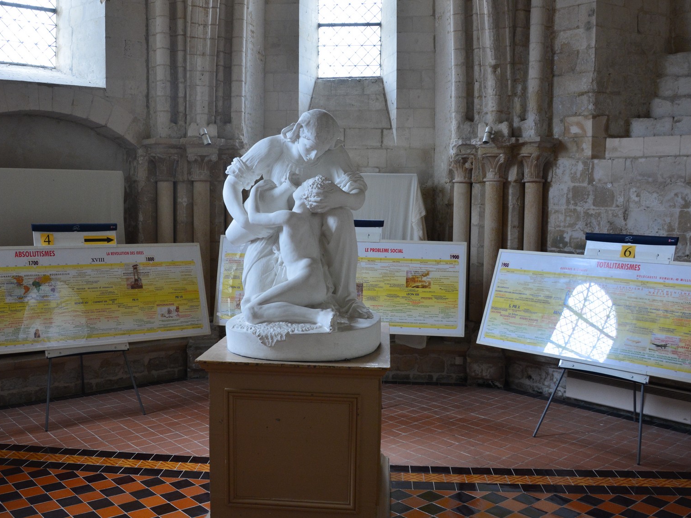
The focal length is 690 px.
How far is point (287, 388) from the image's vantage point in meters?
2.90

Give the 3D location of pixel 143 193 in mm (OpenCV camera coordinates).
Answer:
(-1864, -604, 6308)

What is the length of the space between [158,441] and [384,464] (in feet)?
5.37

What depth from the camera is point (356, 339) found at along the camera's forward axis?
3.02 metres

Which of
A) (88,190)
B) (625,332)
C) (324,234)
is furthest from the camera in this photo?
(88,190)

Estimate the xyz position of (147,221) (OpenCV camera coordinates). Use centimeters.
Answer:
(-184, -35, 634)

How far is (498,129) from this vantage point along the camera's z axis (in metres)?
6.06

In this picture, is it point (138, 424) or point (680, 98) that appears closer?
point (138, 424)

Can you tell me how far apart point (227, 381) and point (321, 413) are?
0.42m

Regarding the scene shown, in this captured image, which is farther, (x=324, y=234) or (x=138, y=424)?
(x=138, y=424)

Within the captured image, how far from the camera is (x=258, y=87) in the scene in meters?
6.81

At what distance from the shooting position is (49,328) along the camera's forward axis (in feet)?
16.0

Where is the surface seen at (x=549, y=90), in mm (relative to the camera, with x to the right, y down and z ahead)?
(1747, -1447, 6049)

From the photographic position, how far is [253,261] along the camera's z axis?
3.30 meters

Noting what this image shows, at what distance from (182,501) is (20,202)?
10.6ft

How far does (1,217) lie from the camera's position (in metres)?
5.51

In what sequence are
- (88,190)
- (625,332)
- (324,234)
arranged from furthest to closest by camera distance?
(88,190) → (625,332) → (324,234)

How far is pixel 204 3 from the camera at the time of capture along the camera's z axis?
610 centimetres

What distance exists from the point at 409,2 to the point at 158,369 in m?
4.27

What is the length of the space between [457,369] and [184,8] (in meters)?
4.07

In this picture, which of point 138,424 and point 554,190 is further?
point 554,190

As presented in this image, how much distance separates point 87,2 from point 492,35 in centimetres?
360

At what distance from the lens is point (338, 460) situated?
9.57 feet
